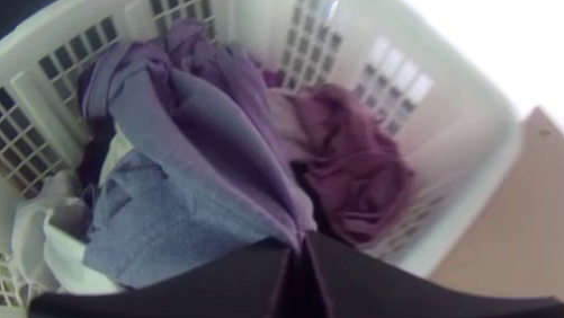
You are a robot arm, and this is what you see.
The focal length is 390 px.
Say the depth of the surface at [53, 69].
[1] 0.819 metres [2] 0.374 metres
2
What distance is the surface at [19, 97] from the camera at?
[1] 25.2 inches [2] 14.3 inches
2
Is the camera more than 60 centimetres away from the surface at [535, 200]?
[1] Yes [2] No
2
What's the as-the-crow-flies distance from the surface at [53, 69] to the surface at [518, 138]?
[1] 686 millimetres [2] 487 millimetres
2
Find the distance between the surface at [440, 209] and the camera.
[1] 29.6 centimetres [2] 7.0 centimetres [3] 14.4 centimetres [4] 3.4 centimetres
1
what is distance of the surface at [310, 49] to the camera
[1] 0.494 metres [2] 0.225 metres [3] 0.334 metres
1
